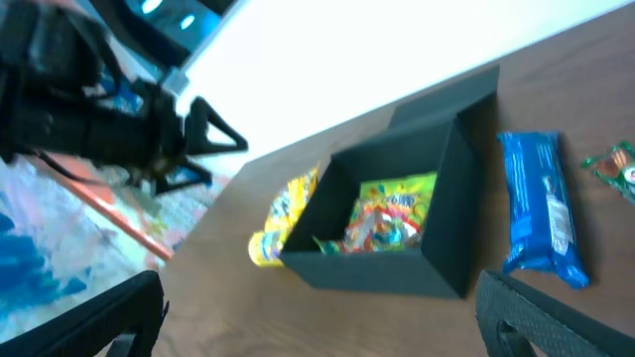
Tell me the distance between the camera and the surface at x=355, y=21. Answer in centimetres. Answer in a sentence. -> The distance between the lens and the surface at x=355, y=21 is 64.0cm.
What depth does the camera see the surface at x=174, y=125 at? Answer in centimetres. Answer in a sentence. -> In this image, the depth of the surface at x=174, y=125 is roughly 31.5cm.
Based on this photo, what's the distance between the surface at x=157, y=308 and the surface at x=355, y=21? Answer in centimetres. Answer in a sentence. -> A straight line from the surface at x=157, y=308 to the surface at x=355, y=21 would be 66.1cm long.
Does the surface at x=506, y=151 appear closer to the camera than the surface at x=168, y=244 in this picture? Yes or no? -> Yes.
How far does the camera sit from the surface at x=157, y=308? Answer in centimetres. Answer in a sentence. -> Looking through the camera, the surface at x=157, y=308 is about 9.3cm away.
